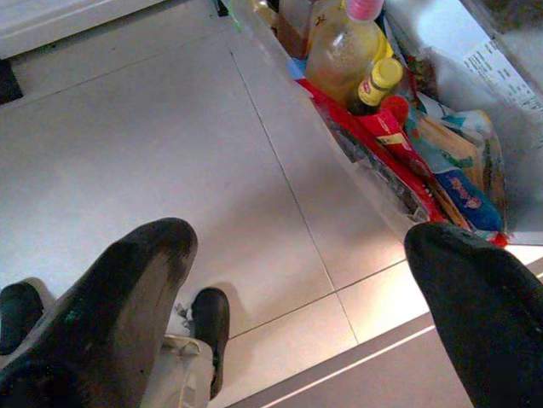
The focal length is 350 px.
Please determine how far apart the surface at [239, 58] and the surface at [434, 195] are.
The surface at [239, 58] and the surface at [434, 195] are 50.1 centimeters apart.
What is the distance between the camera and the surface at [239, 58]?
The camera depth at the surface at [239, 58] is 69.0 centimeters.
Guess how far the surface at [488, 344] is from the lens.
From where the picture was taken, the surface at [488, 344] is about 6.9 centimeters away.
Depth of the surface at [56, 27] from the viewer?
The surface at [56, 27] has a depth from the camera of 66.5 centimeters.
what is distance between the surface at [99, 85] and the surface at [273, 369]
The vector from the surface at [99, 85] to the surface at [273, 369] has a length of 64.4 centimeters.
What distance is the surface at [99, 85] from the camera at?
The range from the camera to the surface at [99, 85] is 67.3 centimeters.
Given the surface at [273, 369] and the surface at [434, 195], return the one farther from the camera.
Of the surface at [273, 369] and the surface at [434, 195], the one sitting further away is the surface at [273, 369].
depth of the surface at [474, 141]
The surface at [474, 141] appears at a camera distance of 34.3 centimeters.
